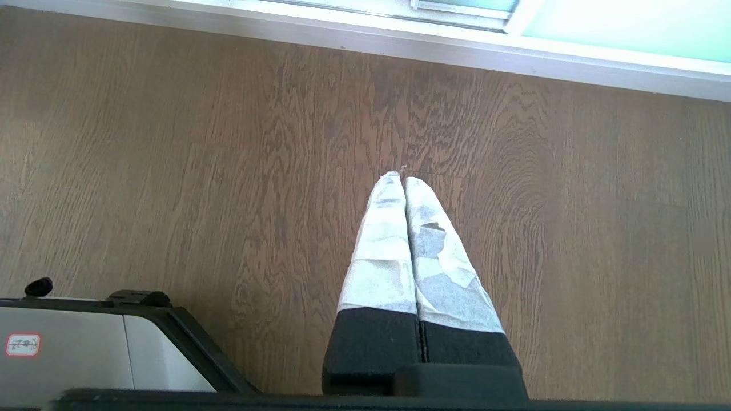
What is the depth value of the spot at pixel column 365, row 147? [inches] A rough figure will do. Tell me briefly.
The spot at pixel column 365, row 147 has a depth from the camera of 27 inches.
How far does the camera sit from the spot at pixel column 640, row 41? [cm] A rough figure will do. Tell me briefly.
The distance between the lens and the spot at pixel column 640, row 41 is 61 centimetres.
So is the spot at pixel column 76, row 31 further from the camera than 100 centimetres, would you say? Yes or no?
No
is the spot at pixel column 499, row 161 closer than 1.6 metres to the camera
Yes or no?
Yes
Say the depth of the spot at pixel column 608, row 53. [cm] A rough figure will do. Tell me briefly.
The spot at pixel column 608, row 53 is at a depth of 64 centimetres.
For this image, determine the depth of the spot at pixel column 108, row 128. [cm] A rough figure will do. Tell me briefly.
The spot at pixel column 108, row 128 has a depth from the camera of 67 centimetres.
